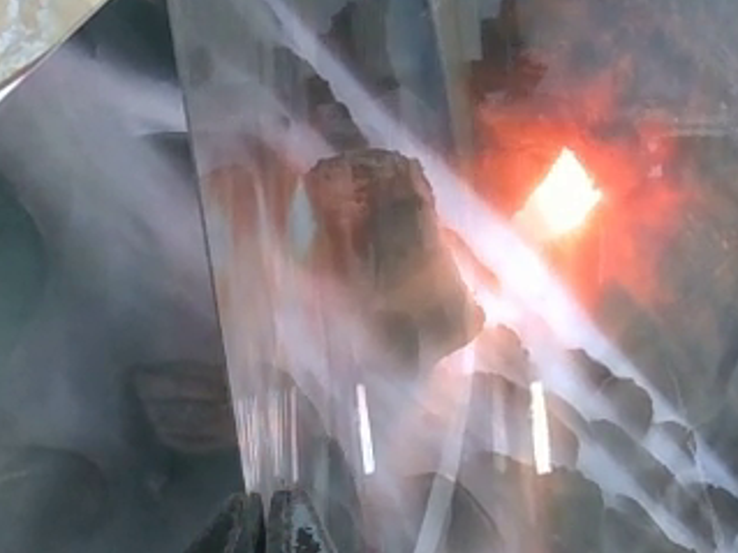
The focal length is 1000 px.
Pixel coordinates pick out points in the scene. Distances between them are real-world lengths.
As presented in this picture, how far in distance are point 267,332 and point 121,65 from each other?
9.4 cm

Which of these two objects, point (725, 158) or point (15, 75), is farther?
point (725, 158)

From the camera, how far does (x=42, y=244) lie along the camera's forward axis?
0.301m

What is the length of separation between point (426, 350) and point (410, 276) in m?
0.025

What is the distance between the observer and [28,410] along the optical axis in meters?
0.296

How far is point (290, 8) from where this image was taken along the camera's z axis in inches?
12.80

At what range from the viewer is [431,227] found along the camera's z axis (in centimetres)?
33.2

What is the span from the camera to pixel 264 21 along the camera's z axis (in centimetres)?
32.3

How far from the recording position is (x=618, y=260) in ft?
1.142

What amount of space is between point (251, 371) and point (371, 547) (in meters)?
0.069

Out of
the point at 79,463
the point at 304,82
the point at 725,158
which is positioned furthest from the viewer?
the point at 725,158

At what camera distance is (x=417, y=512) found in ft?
1.053

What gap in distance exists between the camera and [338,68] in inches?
12.92

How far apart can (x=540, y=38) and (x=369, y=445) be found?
0.489ft

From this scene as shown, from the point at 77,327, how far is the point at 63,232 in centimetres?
2.9

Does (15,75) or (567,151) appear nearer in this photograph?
(15,75)

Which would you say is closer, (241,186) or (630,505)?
(241,186)

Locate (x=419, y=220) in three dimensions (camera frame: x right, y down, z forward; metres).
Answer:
(0.016, -0.018, 0.331)

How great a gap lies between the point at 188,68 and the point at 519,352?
142 mm

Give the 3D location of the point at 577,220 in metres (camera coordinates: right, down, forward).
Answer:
(0.070, -0.018, 0.345)

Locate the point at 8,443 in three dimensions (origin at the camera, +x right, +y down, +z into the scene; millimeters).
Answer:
(-110, 51, 294)

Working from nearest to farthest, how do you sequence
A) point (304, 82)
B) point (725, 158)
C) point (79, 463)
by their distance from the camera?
point (79, 463) → point (304, 82) → point (725, 158)

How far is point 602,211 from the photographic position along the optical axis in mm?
348
